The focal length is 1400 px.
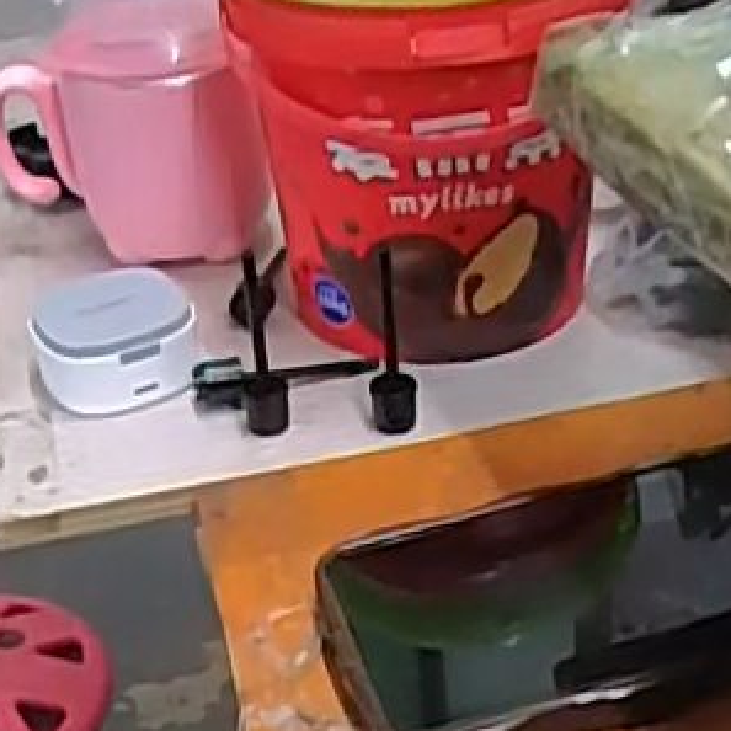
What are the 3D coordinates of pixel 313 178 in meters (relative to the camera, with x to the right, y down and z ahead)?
(-0.017, -0.063, 0.472)

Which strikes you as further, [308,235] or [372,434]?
[308,235]

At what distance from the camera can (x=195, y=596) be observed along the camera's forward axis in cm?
146.6

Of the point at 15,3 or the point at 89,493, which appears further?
the point at 15,3

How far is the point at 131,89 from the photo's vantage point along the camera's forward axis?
508 millimetres

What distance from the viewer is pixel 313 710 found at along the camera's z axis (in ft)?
1.13

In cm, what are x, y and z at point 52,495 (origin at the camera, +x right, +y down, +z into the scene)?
(-9.8, 4.1, 44.1)

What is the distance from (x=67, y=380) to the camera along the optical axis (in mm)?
473

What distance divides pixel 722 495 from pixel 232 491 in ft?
0.76

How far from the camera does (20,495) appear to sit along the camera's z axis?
17.29 inches

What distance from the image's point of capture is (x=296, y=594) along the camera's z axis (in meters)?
0.38

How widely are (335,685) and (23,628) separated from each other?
1.15 m

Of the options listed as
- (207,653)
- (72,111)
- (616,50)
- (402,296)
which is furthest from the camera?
(207,653)

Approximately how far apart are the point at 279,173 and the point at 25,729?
960 mm

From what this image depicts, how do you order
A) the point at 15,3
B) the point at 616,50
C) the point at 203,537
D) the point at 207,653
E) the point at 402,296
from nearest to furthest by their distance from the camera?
the point at 616,50
the point at 203,537
the point at 402,296
the point at 15,3
the point at 207,653

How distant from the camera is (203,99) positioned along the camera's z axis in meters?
0.51

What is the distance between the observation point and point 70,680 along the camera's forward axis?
1355mm

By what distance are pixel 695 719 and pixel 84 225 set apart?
14.33 inches

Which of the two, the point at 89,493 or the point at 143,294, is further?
the point at 143,294

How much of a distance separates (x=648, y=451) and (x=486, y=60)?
0.412ft

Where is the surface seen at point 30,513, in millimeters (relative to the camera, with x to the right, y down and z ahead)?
(-105, 46, 438)

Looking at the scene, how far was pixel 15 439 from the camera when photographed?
18.26 inches

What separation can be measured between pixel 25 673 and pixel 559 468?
1.07m
